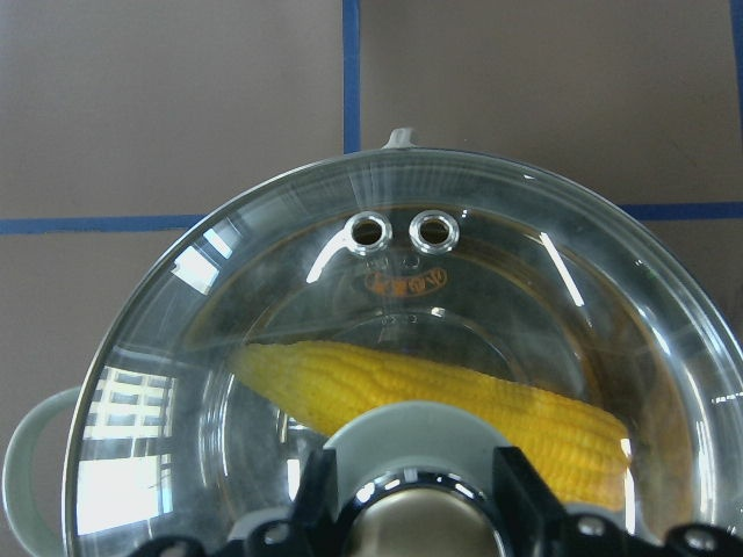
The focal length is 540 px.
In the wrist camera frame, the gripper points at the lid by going up.
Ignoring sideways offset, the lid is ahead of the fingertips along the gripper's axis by 0.094 m.
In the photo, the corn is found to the left of the gripper.
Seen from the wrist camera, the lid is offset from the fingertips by 0.029 m right.
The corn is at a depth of 0.232 m.
